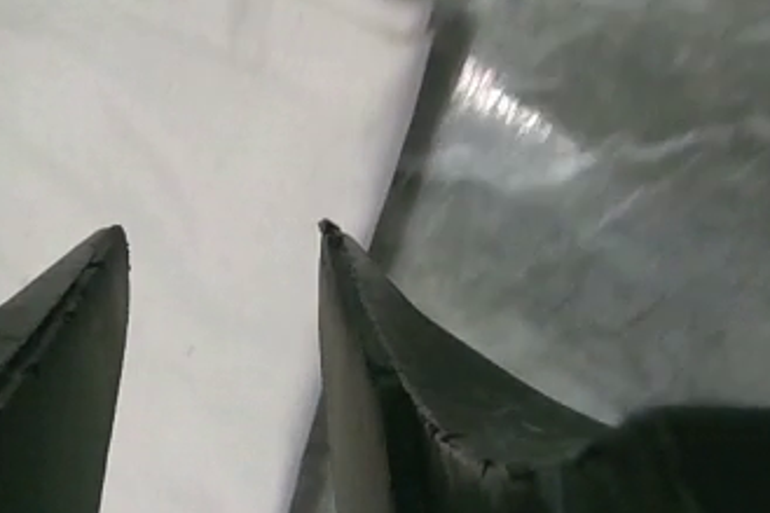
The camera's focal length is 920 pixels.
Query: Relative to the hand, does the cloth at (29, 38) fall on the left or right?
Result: left
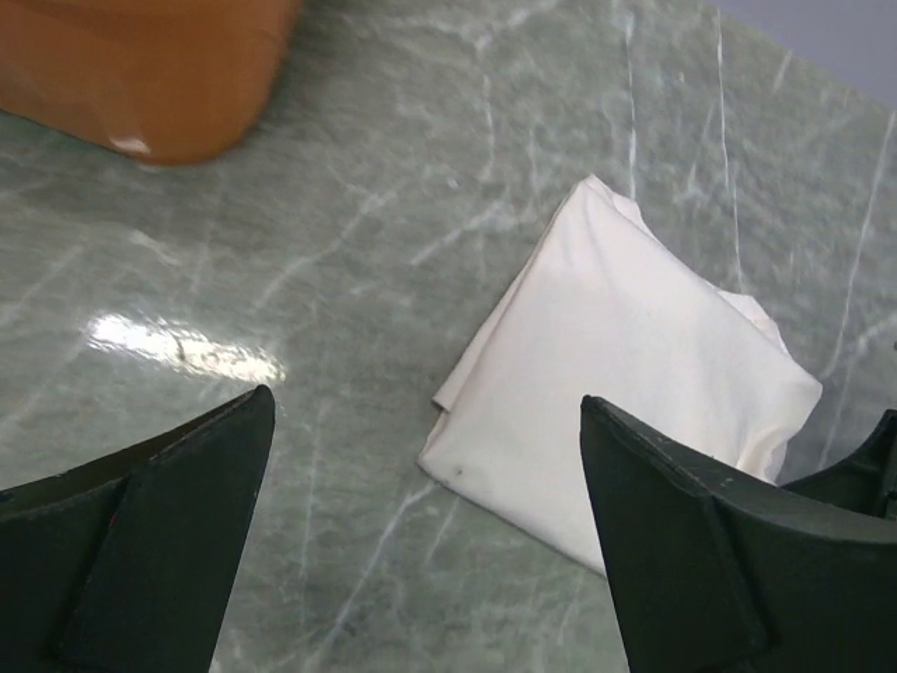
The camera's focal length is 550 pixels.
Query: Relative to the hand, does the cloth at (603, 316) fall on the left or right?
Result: right
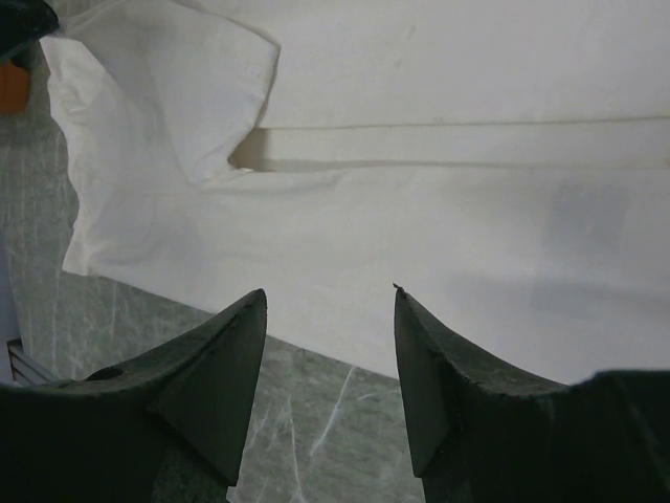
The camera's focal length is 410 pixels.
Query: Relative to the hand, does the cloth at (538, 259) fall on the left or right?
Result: right
